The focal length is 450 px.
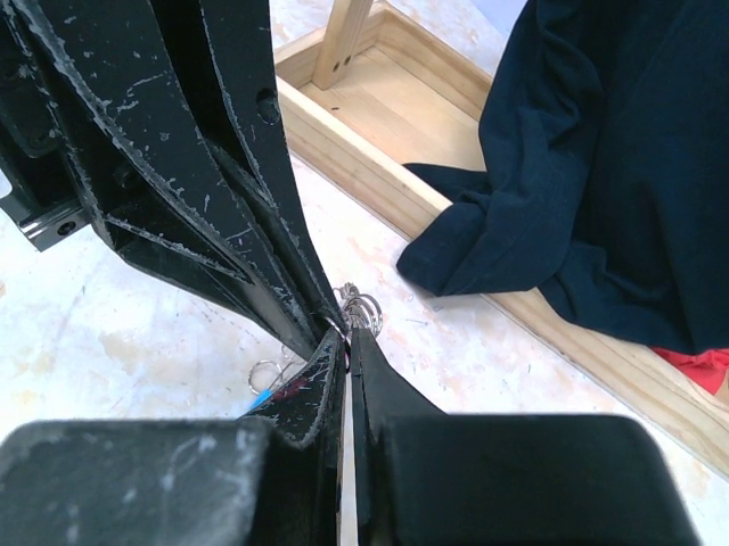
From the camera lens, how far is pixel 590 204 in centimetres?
37.3

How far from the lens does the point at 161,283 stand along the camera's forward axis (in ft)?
0.998

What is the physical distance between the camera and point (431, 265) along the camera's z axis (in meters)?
0.351

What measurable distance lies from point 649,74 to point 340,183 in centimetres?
24.3

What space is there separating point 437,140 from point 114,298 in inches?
13.77

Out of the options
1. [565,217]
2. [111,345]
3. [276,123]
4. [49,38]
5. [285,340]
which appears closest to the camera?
[49,38]

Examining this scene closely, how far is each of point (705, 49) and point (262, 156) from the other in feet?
0.919

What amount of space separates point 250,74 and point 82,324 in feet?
0.771

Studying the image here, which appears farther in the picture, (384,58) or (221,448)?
(384,58)

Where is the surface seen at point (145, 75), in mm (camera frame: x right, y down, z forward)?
(-45, -41, 90)

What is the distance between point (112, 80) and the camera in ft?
0.281

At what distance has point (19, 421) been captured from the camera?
0.239 m

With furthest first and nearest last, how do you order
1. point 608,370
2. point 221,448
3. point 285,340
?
point 608,370
point 285,340
point 221,448

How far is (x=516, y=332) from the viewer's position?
0.386 meters

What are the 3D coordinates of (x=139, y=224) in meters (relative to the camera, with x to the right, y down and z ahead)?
(-0.068, -0.016, 0.135)

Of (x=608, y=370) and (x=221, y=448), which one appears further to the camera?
(x=608, y=370)

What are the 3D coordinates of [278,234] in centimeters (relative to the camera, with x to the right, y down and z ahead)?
(-2.5, -1.2, 13.2)

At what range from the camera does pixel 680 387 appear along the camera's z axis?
0.342 m

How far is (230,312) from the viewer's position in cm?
31.0

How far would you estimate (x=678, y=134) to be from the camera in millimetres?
278

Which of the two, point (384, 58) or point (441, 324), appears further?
point (384, 58)

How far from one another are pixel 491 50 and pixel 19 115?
68.7cm

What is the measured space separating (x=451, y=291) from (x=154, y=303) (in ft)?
0.698
